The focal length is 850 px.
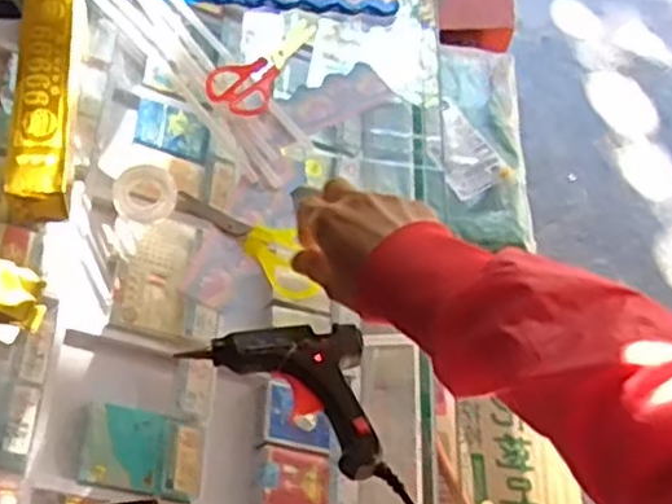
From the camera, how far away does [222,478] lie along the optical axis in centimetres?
68.6

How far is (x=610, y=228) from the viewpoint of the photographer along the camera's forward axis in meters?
1.607

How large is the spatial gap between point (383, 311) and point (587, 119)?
1.359 m

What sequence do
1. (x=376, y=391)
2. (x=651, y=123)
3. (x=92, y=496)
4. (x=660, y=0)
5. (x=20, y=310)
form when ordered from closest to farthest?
(x=20, y=310)
(x=92, y=496)
(x=376, y=391)
(x=651, y=123)
(x=660, y=0)

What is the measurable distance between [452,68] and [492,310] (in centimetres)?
62.0

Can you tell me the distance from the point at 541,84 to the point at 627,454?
4.659 feet

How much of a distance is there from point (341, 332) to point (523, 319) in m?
0.175

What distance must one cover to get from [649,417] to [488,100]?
658 millimetres

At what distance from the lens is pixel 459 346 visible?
44.5 centimetres

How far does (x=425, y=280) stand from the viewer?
18.13 inches

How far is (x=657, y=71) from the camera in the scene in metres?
1.815

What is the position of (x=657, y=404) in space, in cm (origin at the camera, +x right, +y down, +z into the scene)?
(13.5, 6.5, 38.8)

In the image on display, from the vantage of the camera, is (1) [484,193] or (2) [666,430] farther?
(1) [484,193]

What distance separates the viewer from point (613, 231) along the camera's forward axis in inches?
63.14

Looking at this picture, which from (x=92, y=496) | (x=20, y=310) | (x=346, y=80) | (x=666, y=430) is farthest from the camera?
(x=346, y=80)

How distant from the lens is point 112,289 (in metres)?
0.718

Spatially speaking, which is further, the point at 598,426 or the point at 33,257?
the point at 33,257

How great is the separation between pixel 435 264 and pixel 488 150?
0.517 metres

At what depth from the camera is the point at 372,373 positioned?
792 millimetres

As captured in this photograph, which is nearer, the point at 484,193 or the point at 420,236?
the point at 420,236

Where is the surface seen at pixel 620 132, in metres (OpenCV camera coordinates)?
(0.537, -0.228, 1.722)

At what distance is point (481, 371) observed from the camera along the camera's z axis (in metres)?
0.441

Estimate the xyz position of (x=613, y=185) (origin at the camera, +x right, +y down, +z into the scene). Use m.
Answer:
(0.501, -0.121, 1.649)
